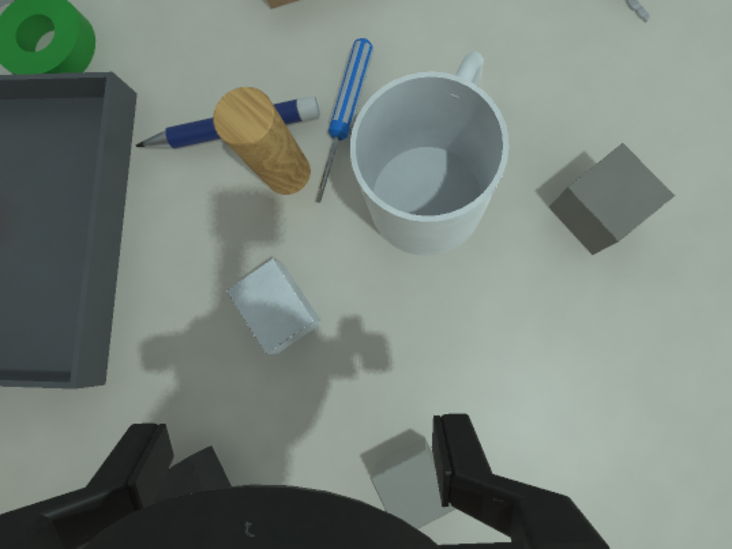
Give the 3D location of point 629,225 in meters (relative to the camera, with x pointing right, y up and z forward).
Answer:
(0.155, 0.029, 0.274)

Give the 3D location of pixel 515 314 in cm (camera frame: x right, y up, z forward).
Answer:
(10.2, -2.7, 31.6)

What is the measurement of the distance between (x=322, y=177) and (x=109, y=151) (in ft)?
0.50

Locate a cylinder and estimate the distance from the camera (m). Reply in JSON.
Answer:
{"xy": [262, 139], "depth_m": 0.261}

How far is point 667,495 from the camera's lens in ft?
0.95

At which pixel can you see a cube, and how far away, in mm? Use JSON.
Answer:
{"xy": [610, 199], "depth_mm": 277}

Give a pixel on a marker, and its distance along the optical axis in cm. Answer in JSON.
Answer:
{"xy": [207, 132], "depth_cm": 34.6}

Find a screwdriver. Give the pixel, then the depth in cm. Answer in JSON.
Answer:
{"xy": [346, 100], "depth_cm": 33.7}

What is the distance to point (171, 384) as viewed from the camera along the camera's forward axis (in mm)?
337

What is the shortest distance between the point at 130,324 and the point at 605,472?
33.8 cm

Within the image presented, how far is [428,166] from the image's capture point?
334 millimetres

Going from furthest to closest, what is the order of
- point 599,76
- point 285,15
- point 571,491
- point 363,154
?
point 285,15 > point 599,76 > point 571,491 > point 363,154

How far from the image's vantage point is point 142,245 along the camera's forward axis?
355 mm

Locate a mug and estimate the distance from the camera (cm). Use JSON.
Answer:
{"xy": [430, 157], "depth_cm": 33.5}

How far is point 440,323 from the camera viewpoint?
321 millimetres

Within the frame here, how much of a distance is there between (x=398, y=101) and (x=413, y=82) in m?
0.02

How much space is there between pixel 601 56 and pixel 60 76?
39.3cm

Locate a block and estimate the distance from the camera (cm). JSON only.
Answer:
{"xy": [410, 485], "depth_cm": 27.4}

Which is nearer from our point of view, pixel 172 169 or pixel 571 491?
pixel 571 491

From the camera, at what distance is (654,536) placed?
288 millimetres

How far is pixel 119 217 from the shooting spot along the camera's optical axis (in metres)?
0.35

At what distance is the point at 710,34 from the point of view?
1.077 feet
